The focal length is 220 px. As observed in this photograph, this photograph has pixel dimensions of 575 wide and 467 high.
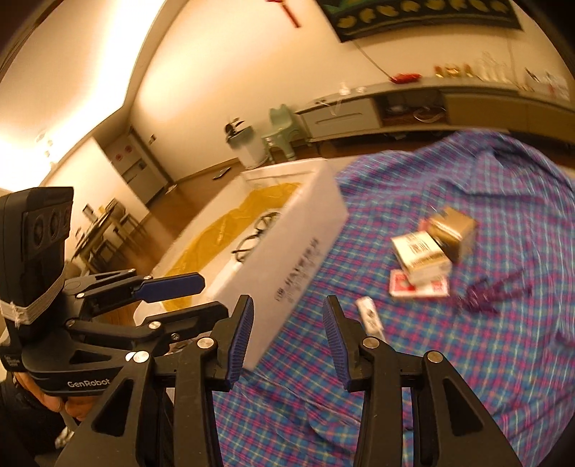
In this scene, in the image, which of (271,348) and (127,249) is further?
(127,249)

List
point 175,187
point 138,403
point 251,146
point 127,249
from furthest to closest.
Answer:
point 175,187
point 127,249
point 251,146
point 138,403

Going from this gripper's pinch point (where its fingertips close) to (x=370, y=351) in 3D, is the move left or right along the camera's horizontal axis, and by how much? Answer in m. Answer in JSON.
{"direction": "right", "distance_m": 0.030}

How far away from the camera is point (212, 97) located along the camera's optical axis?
7.217ft

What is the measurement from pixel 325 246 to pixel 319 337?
0.459 feet

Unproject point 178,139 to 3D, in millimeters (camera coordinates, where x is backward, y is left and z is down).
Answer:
(-3319, 1952, -1878)

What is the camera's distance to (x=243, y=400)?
232mm

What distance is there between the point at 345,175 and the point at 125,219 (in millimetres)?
4289

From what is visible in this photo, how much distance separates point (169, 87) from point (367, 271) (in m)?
3.632

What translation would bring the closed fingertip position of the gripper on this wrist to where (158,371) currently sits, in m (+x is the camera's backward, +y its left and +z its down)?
(0.068, 0.048, 0.010)

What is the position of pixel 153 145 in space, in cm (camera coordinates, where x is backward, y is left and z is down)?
(-394.7, 298.7, -220.3)

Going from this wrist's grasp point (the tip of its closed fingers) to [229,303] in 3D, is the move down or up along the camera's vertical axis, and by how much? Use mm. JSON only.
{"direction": "down", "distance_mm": 26}

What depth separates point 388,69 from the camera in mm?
1116

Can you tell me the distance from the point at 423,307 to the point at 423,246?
0.237 ft

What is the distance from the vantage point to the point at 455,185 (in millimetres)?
281

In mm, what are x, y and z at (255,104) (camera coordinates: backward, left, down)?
(-2022, 344, -1495)

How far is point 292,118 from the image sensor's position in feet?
6.225

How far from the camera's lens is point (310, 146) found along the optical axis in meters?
2.054

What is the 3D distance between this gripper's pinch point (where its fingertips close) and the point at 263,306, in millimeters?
136

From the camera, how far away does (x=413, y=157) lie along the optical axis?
1.183 ft

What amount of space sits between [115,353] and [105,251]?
15.137ft

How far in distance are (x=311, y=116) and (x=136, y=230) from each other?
379.3cm

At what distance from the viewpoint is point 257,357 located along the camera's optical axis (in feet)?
0.861

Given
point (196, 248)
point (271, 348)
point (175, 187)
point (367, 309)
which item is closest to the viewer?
point (367, 309)

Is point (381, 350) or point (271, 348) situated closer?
point (381, 350)

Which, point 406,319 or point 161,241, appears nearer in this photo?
point 406,319

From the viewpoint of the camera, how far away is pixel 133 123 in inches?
144.12
